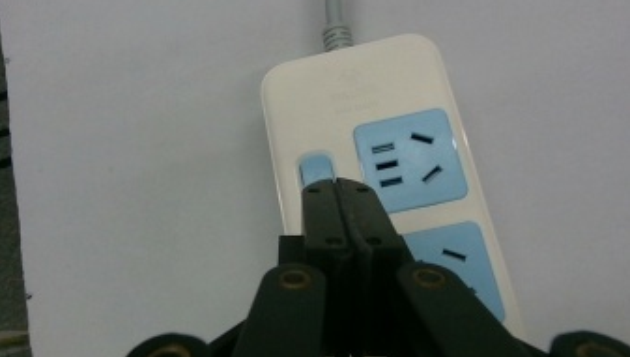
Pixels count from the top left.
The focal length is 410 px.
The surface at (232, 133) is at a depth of 0.187 metres.
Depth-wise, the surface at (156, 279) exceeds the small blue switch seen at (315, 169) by 0.026 metres.
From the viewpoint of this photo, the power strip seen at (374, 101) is 0.152 metres away.
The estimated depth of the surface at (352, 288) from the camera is 0.077 metres.
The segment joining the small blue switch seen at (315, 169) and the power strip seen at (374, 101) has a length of 0.034 metres.
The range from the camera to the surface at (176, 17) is 0.206 metres.
